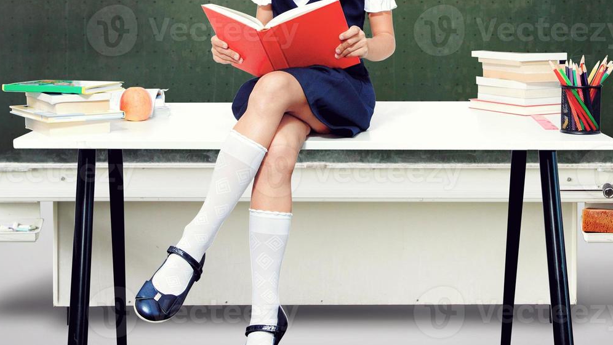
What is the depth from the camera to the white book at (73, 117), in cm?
204.8
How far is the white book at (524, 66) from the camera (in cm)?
241.4
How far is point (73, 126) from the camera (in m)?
2.035
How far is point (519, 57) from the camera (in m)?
2.439
